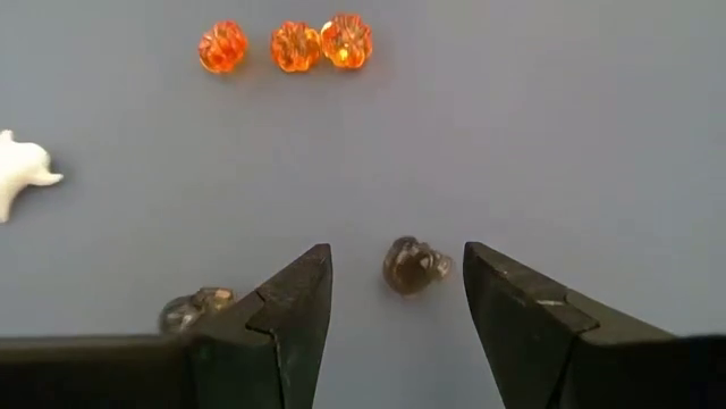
Query: Tracing a straight line with your finger from the orange bead located at (222, 43) toward the white ghost, do you move right or left?
Result: Left.
Query: If columns are counted from the image's right edge, is the white ghost's column number minus the orange bead located at (222, 43)'s negative or positive?
Result: Positive.
